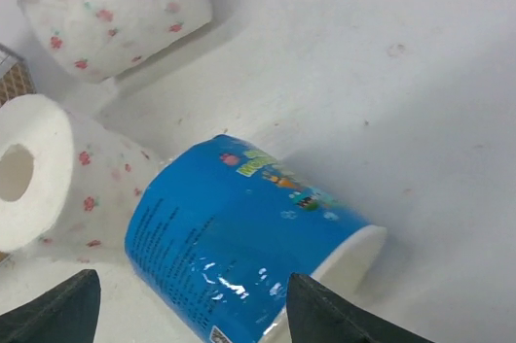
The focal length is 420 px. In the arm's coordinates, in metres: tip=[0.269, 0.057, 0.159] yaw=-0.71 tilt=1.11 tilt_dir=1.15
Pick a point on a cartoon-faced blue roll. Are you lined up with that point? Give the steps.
Cartoon-faced blue roll: at (236, 226)
Going straight down, the gripper lands at: (249, 281)
Offset right in the image ≈ -0.007 m
Offset up in the image ≈ 0.027 m
Image right, in the arm's axes = (cos(yaw), sin(yaw)) = (cos(-0.71), sin(-0.71)) = (0.758, -0.652)
Image up, in the arm's axes = (-sin(yaw), cos(yaw)) = (0.652, 0.758)
Move = offset right × image right + offset up × image up = -0.007 × (0.758, -0.652) + 0.027 × (0.652, 0.758) = (0.012, 0.025) m
New position = tip + move = (0.269, 0.057) + (0.012, 0.025) = (0.281, 0.082) m
Length of the move = √(0.012² + 0.025²) = 0.028 m
Lined up (within 0.02 m)? 0.028 ≥ 0.02, so no
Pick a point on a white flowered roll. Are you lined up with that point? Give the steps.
White flowered roll: at (58, 178)
Going straight down, the gripper lands at: (249, 281)
Offset right in the image ≈ -0.121 m
Offset up in the image ≈ 0.064 m
Image right, in the arm's axes = (cos(yaw), sin(yaw)) = (cos(-0.71), sin(-0.71)) = (0.758, -0.652)
Image up, in the arm's axes = (-sin(yaw), cos(yaw)) = (0.652, 0.758)
Move = offset right × image right + offset up × image up = -0.121 × (0.758, -0.652) + 0.064 × (0.652, 0.758) = (-0.050, 0.127) m
New position = tip + move = (0.269, 0.057) + (-0.050, 0.127) = (0.219, 0.184) m
Length of the move = √((-0.050)² + 0.127²) = 0.136 m
Lined up (within 0.02 m)? 0.136 ≥ 0.02, so no
